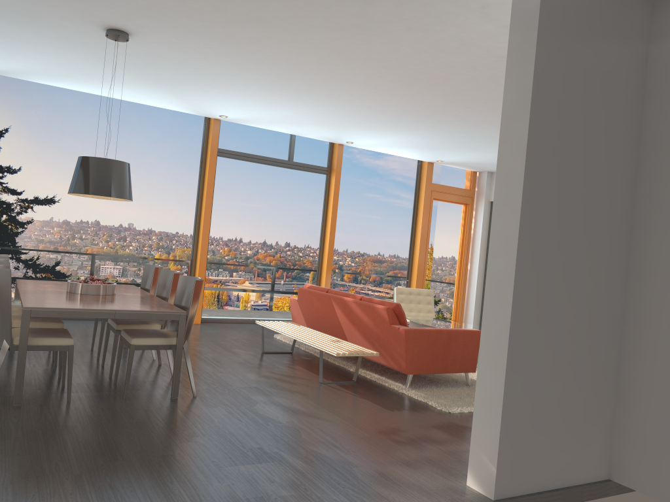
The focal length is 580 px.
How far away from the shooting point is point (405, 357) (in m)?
5.61

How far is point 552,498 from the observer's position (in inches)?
137

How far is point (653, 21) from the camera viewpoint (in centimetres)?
381

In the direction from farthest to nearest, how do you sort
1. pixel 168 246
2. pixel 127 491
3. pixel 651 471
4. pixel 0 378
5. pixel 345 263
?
pixel 345 263
pixel 168 246
pixel 0 378
pixel 651 471
pixel 127 491

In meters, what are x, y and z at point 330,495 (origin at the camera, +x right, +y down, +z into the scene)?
(-0.02, 1.35, 3.14)

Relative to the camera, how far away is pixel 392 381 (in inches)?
235

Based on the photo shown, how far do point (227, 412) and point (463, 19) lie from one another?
11.4 ft

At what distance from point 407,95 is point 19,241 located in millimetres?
5459

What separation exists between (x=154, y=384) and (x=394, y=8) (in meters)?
3.69

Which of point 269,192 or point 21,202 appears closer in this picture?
point 21,202

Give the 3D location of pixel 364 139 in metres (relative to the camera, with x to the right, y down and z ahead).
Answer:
(0.47, -1.72, 9.36)

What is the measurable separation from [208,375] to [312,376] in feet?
3.52

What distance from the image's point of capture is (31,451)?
333cm

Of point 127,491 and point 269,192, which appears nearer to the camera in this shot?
point 127,491

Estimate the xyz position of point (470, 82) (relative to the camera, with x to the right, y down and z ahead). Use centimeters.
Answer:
(137, -166, 586)

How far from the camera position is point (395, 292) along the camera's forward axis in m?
9.25

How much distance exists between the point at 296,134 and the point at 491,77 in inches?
174

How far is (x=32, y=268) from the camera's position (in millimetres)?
7872

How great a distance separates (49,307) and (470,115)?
522 centimetres

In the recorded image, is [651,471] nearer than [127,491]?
No

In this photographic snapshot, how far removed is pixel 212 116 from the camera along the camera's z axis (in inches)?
342

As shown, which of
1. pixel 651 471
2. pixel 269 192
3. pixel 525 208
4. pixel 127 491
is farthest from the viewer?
pixel 269 192

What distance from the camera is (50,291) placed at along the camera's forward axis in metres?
5.16
